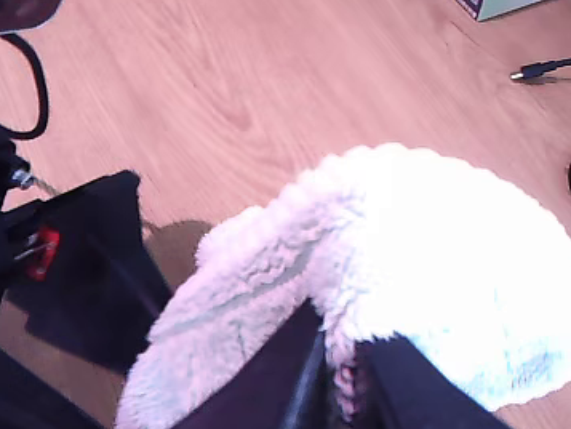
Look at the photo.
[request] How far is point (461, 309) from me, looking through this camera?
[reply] 12 cm
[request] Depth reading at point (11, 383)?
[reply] 18 cm
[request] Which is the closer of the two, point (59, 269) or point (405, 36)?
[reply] point (59, 269)
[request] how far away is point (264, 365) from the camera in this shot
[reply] 10 cm
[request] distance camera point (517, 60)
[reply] 45 cm
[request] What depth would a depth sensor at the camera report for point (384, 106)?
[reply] 42 cm
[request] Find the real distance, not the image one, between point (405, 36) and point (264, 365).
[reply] 39 cm
